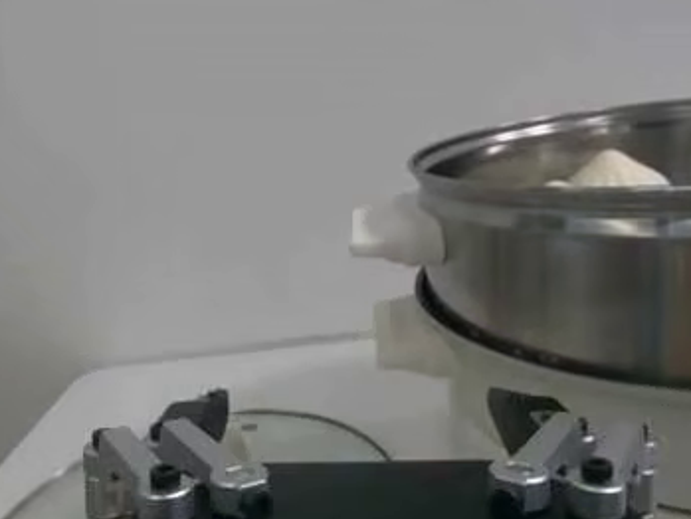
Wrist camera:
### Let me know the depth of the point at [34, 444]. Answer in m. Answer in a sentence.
The estimated depth of the point at [34, 444] from the camera is 0.555 m.

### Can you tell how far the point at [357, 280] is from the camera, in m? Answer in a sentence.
From where the picture was taken, the point at [357, 280] is about 0.687 m away.

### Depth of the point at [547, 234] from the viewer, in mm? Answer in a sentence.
The point at [547, 234] has a depth from the camera of 246 mm.

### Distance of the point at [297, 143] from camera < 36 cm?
no

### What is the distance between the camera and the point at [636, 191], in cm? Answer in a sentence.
The point at [636, 191] has a depth from the camera of 22.1 cm.

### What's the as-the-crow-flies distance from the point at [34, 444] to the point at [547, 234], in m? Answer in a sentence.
The estimated distance from the point at [547, 234] to the point at [34, 444] is 0.493 m.

